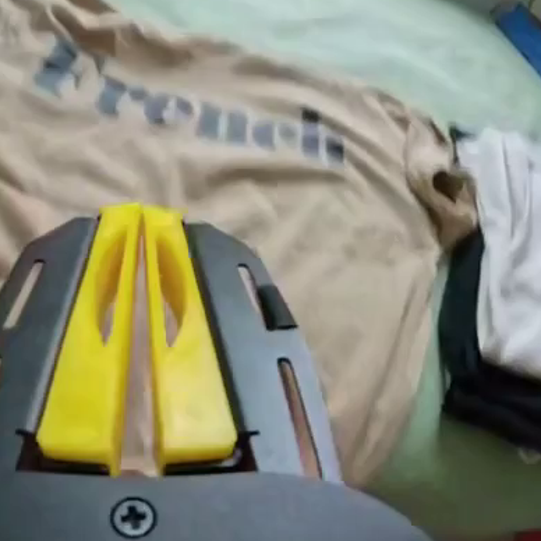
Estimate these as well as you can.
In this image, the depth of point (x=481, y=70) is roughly 844 mm.
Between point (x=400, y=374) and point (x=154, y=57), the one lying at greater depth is point (x=154, y=57).
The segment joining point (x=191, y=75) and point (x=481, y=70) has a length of 789 mm.
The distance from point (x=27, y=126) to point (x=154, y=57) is 188 mm.
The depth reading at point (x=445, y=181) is 428 mm.
